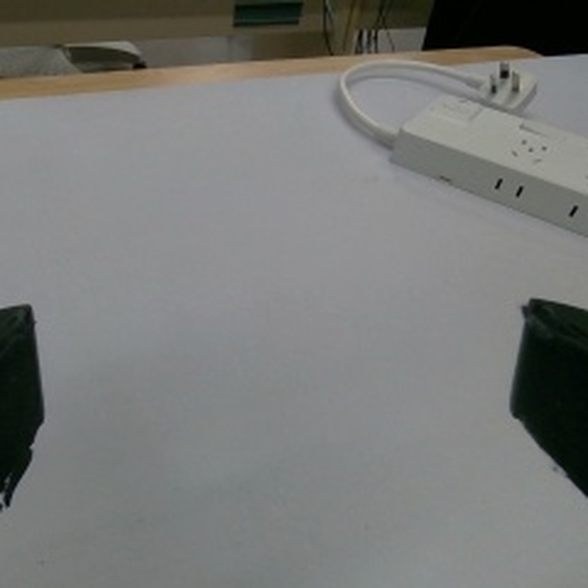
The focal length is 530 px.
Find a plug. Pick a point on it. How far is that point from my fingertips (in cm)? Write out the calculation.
Where the fingertips would meet: at (266, 329), depth ≈ 11.4 cm
Plug: at (508, 91), depth ≈ 42.3 cm
Forward = object depth - fingertip depth = 42.3 - 11.4 = 30.9 cm
Right of the fingertips ≈ 22.1 cm
Down from the fingertips ≈ -17.0 cm
Distance = sqrt(forward^2 + right^2 + down^2) = sqrt(30.9^2 + 22.1^2 + (-17.0)^2) = 41.6 cm
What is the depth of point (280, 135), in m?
0.380
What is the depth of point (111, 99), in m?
0.407
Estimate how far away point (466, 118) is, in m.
0.364
